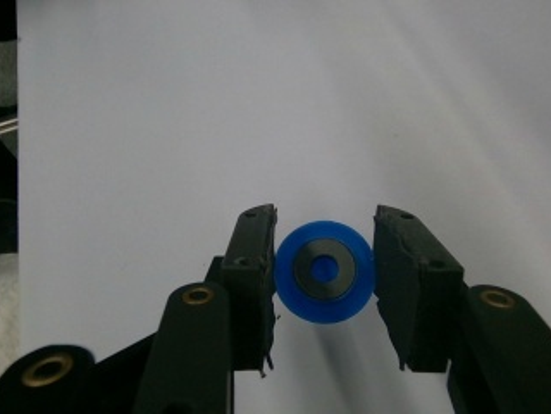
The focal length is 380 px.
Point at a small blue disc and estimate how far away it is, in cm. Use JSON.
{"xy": [324, 259], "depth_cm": 9.0}
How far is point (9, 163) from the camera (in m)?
0.378
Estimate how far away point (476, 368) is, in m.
0.062
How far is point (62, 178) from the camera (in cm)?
17.5
